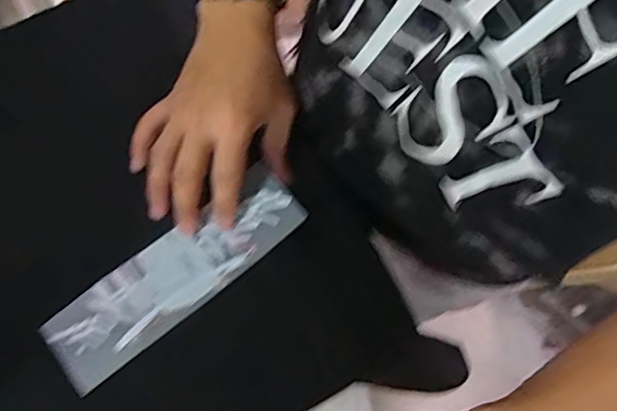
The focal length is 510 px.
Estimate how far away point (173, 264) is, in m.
0.389
